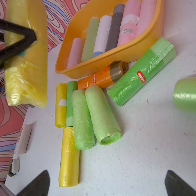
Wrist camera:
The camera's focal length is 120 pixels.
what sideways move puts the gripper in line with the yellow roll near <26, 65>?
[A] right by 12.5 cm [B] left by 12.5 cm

[B] left by 12.5 cm

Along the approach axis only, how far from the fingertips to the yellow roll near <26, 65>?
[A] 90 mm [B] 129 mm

[B] 129 mm

